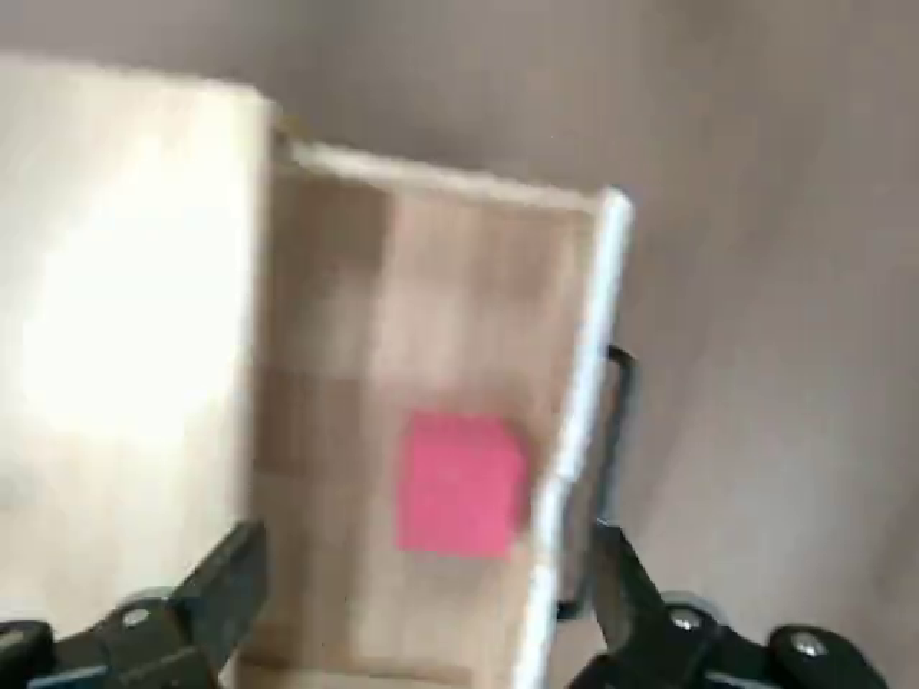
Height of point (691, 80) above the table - 0.00 m
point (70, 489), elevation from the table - 0.22 m
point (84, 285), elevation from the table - 0.22 m
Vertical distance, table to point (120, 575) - 0.22 m
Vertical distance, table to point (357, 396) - 0.11 m
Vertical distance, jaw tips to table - 0.30 m
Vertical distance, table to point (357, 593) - 0.11 m
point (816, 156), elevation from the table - 0.00 m
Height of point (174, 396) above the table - 0.22 m
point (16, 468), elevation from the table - 0.22 m
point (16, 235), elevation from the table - 0.22 m
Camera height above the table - 0.45 m
